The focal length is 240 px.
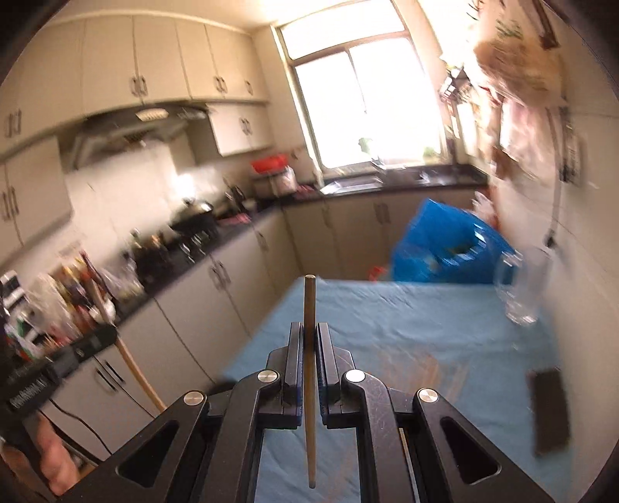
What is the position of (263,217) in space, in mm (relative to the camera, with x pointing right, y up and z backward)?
(-280, 331, -1548)

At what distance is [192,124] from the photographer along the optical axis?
125.3 centimetres

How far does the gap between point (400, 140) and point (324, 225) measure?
0.999 m

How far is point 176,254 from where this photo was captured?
4.107ft

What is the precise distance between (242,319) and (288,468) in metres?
1.174

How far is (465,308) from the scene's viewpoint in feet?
1.484

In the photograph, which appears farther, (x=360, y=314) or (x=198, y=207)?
(x=198, y=207)

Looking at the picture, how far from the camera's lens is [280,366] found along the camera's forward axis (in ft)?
0.292

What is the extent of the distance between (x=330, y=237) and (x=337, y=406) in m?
1.666

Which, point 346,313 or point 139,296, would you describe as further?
point 139,296

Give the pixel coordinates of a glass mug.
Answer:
(518,290)

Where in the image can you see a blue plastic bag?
(444, 248)

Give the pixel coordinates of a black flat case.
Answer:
(548, 409)

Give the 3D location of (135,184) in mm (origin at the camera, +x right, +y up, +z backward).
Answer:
(-1107, 540, -1186)

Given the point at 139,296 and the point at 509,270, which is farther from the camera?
the point at 139,296

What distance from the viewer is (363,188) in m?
1.462

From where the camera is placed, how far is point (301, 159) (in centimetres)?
203.6

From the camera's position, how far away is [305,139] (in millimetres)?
1918

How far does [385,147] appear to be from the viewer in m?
1.761

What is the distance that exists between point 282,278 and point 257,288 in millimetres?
289
